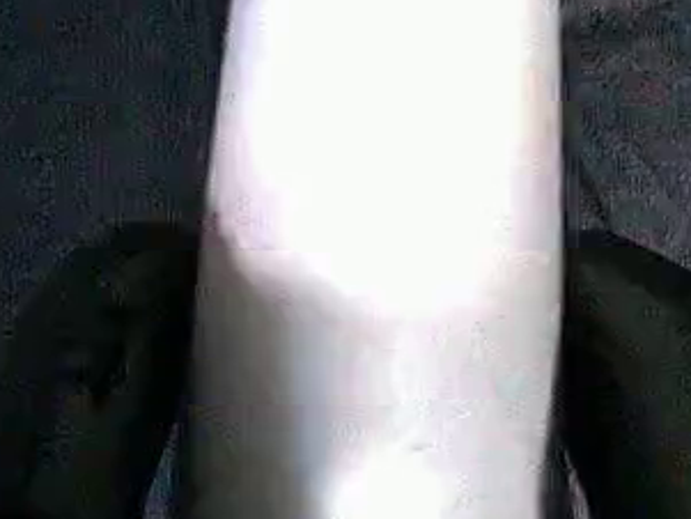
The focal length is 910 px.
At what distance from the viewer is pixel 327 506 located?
8.3 centimetres

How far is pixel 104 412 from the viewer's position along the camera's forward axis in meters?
0.075

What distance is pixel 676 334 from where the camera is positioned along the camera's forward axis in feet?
0.269

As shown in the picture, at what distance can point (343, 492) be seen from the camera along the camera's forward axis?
0.272ft

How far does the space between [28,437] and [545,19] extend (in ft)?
0.232

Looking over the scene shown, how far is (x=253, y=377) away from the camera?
3.45 inches

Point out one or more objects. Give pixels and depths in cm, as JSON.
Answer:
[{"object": "loose leg", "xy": [396, 35], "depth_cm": 9.2}]

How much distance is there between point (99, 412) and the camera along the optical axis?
0.074 meters

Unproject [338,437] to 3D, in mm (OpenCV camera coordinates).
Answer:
(-1, 16, 84)

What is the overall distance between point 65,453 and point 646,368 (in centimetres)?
5.0

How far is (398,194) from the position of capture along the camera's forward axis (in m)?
0.088

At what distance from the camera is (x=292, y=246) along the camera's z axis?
0.088 meters

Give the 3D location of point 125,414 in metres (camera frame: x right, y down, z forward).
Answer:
(-0.019, 0.013, 0.079)
